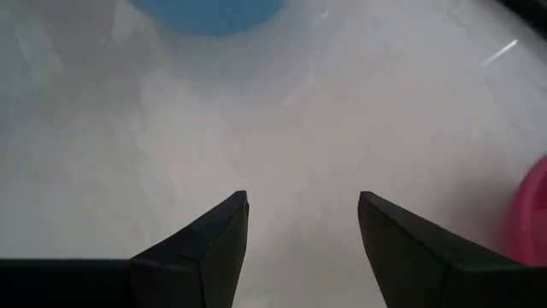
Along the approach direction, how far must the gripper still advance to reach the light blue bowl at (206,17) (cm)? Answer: It's 13.4 centimeters.
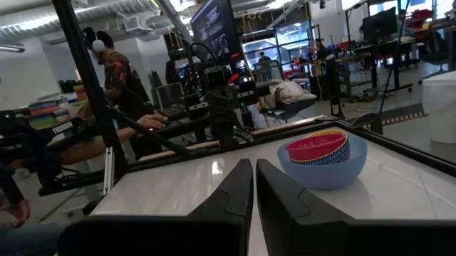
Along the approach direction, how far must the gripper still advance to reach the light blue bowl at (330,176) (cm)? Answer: It's 24.4 centimeters.
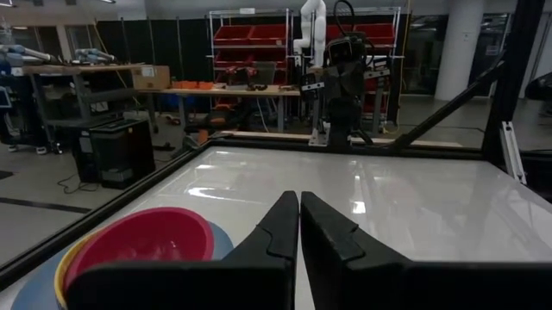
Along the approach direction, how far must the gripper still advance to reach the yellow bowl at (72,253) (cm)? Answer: It's 9.9 centimeters.
